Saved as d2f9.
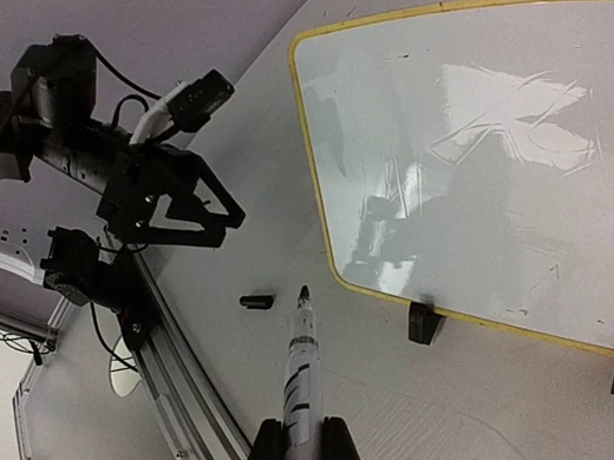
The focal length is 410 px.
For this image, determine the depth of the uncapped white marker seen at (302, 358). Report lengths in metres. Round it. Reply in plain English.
0.11 m from the camera.

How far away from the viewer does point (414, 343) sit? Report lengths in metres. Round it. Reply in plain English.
It's 0.32 m away.

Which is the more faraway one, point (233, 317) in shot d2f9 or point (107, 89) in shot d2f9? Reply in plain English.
It would be point (107, 89) in shot d2f9.

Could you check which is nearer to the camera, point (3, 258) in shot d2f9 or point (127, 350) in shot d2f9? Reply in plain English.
That's point (3, 258) in shot d2f9.

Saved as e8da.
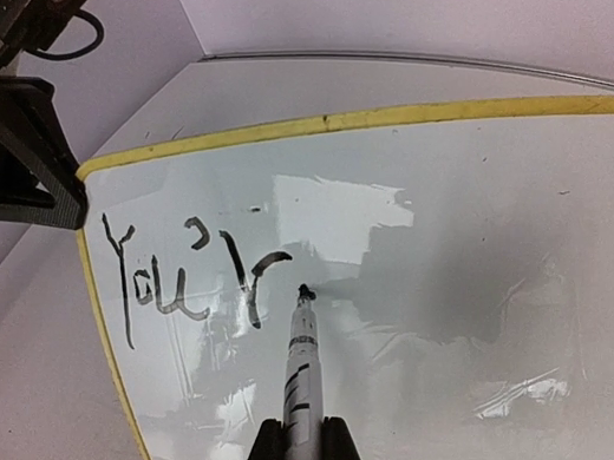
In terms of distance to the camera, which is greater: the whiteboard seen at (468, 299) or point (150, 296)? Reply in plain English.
Probably point (150, 296).

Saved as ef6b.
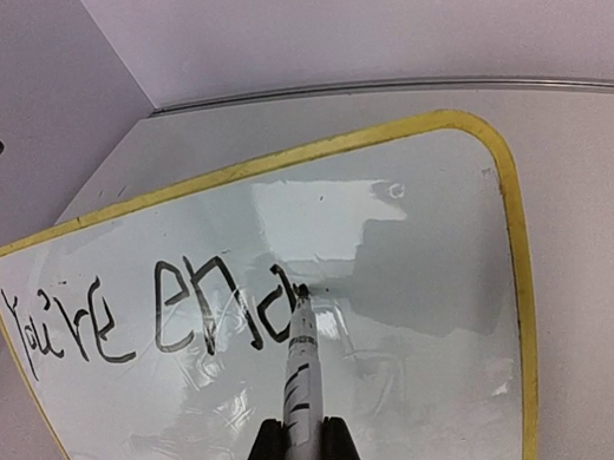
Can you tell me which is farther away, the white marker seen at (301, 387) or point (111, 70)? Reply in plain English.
I'd go with point (111, 70).

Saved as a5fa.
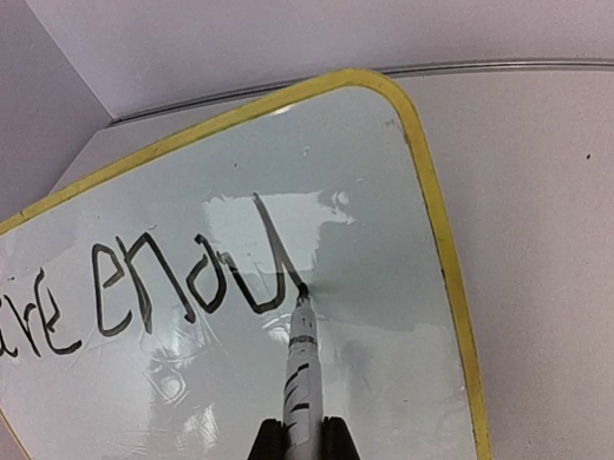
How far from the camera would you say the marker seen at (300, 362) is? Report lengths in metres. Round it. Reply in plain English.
Roughly 0.11 m from the viewpoint.

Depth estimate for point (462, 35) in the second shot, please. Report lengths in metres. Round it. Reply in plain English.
The camera is 0.47 m from point (462, 35) in the second shot.

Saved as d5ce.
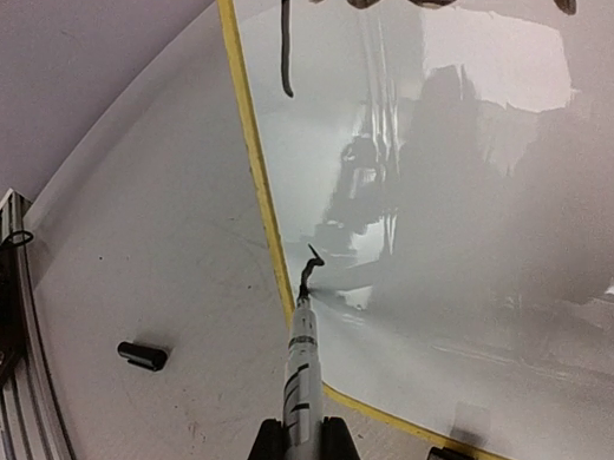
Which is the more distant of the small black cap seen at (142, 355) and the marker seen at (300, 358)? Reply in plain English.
The small black cap is further.

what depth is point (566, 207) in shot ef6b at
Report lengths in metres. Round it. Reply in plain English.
The camera is 0.28 m from point (566, 207) in shot ef6b.

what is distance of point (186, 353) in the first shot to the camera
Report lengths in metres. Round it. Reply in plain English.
0.46 m from the camera.

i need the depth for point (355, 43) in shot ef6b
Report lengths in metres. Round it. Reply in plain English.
0.51 m from the camera.

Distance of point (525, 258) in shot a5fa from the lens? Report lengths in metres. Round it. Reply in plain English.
Roughly 0.26 m from the viewpoint.

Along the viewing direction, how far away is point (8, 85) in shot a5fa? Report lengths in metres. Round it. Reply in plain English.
I'd estimate 0.57 m.

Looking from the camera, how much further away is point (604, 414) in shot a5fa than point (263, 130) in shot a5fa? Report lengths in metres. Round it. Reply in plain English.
Around 0.04 m deeper.

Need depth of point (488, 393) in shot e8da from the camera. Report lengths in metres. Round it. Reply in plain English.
It's about 0.13 m away.

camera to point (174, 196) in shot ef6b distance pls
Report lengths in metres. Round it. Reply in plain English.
Maybe 0.15 m.

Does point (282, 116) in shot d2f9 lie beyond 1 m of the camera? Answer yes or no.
No.

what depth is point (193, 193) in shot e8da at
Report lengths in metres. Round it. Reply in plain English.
The depth is 0.15 m.

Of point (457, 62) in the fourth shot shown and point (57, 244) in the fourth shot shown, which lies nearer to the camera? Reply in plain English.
Point (57, 244) in the fourth shot shown is closer.

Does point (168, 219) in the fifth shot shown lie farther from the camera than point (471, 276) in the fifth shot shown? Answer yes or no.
Yes.

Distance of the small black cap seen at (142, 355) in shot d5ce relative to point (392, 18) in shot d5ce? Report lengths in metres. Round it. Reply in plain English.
They're about 0.23 m apart.

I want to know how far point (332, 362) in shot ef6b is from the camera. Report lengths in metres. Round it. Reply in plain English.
Maybe 0.14 m.

